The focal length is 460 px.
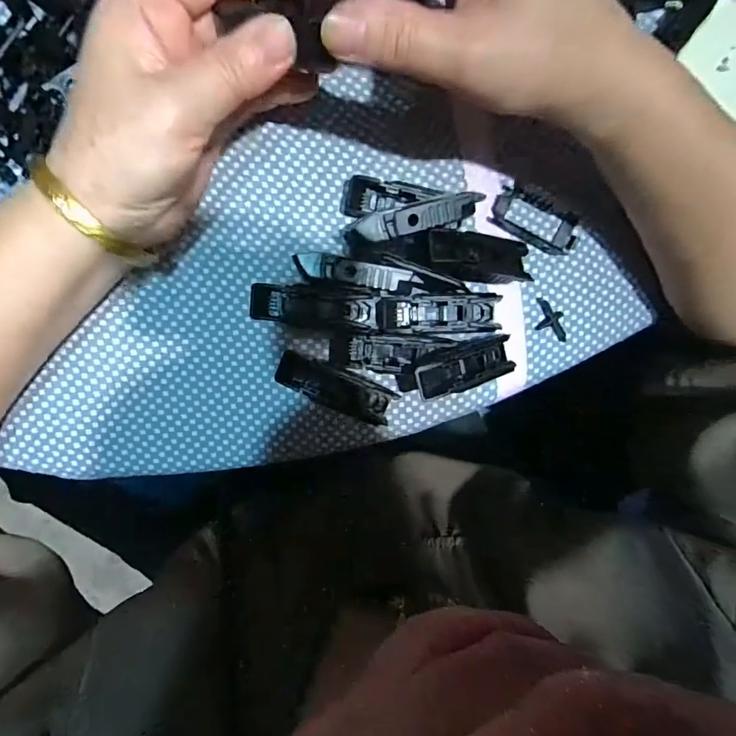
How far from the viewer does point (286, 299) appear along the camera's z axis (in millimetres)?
248

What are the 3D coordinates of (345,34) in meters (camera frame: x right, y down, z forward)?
(-0.008, -0.114, 0.164)

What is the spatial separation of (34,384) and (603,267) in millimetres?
322

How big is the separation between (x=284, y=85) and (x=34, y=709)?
260mm

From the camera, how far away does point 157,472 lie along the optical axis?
9.95 inches

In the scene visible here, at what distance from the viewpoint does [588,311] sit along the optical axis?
275 mm

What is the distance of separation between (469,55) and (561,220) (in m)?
0.13

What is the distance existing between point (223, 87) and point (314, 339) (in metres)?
0.12

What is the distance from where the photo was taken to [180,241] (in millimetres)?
244

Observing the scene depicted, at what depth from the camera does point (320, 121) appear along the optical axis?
24.9 cm

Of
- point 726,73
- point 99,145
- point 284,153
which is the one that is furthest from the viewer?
point 726,73

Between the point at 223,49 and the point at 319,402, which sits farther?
the point at 319,402

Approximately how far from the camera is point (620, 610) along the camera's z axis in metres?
0.20

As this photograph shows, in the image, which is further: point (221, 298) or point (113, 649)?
point (221, 298)

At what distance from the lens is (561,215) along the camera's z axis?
0.876ft

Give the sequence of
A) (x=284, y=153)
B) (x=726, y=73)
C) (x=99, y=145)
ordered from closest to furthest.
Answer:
(x=99, y=145)
(x=284, y=153)
(x=726, y=73)

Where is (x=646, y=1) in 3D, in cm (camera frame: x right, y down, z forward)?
(15.1, -19.9, 26.6)

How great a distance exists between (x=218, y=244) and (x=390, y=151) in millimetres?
105

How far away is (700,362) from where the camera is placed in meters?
0.26

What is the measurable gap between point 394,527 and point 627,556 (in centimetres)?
13.6

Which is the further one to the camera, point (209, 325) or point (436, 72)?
point (209, 325)

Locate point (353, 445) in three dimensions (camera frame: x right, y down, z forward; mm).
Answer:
(-9, 45, 264)

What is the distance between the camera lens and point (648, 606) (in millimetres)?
196
